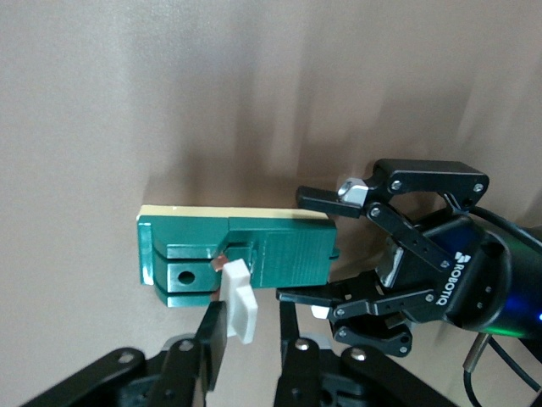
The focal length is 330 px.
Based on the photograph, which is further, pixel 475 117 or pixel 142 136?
pixel 475 117

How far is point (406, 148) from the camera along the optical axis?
221 mm

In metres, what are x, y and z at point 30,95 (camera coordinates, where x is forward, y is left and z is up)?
(0.170, 0.128, 0.057)

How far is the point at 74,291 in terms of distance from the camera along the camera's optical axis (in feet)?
0.717

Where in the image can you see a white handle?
(239, 299)

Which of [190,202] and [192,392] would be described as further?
[190,202]

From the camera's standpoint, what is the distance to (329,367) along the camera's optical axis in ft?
0.363

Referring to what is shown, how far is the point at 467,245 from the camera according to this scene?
0.197 m

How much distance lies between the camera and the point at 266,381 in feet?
0.936

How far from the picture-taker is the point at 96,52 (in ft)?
0.551

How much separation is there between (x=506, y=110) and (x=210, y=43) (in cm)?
20.2

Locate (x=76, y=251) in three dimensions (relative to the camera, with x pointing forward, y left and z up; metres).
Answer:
(0.208, 0.126, -0.030)

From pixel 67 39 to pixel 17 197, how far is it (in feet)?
0.309

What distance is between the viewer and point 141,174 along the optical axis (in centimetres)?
19.6

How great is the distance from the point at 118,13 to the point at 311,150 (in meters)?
0.128

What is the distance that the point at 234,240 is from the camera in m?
0.189

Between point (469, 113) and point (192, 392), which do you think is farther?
point (469, 113)

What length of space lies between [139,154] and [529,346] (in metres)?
0.284
